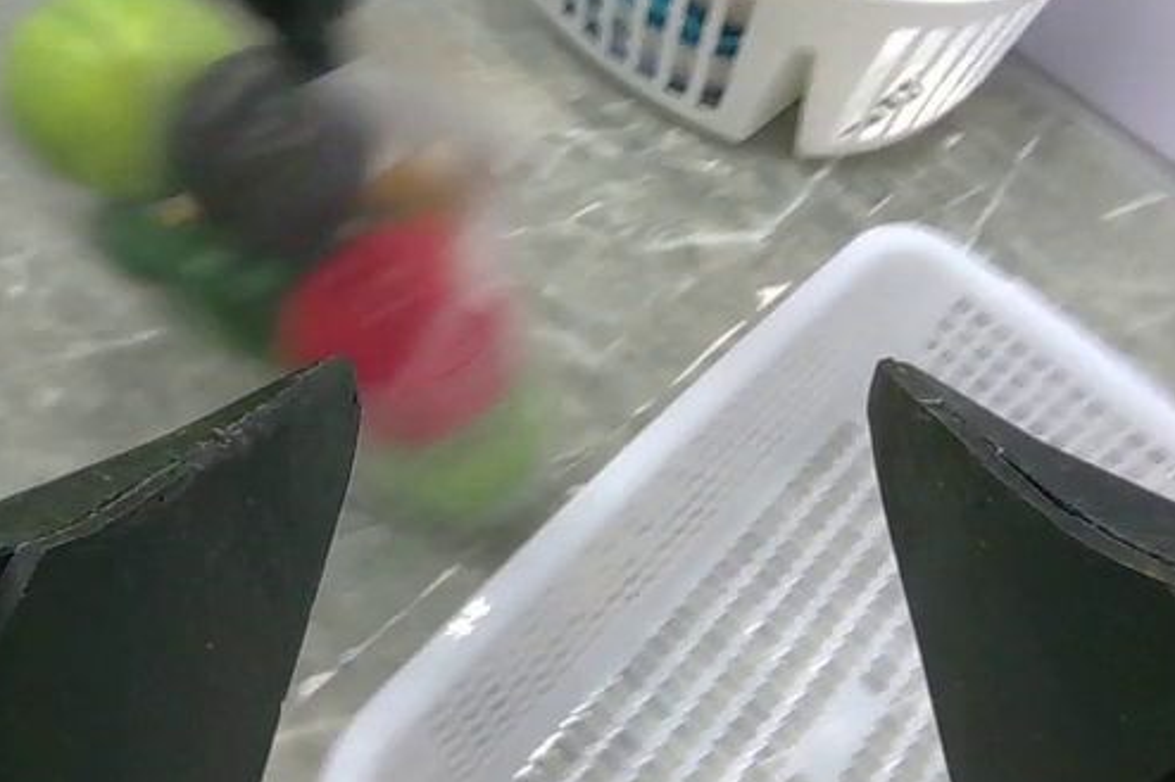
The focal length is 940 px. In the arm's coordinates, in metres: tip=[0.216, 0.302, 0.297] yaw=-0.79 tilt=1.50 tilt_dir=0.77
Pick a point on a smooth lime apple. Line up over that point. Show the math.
Smooth lime apple: at (103, 60)
Where the gripper would land: (526, 695)
Gap right in the picture ~ -0.153 m
Gap up in the picture ~ 0.149 m
Picture right, in the arm's axes = (cos(yaw), sin(yaw)) = (cos(-0.79), sin(-0.79)) = (0.704, -0.710)
Picture up, in the arm's axes = (-sin(yaw), cos(yaw)) = (0.710, 0.704)
Move = gap right * picture right + gap up * picture up = -0.153 * (0.704, -0.710) + 0.149 * (0.710, 0.704) = (-0.002, 0.214) m
Goal = tip + move = (0.216, 0.302) + (-0.002, 0.214) = (0.214, 0.516) m
Length of the move = sqrt((-0.002)**2 + 0.214**2) = 0.214 m
Lined up before the move (within 0.02 m)? 0.214 >= 0.02, so no
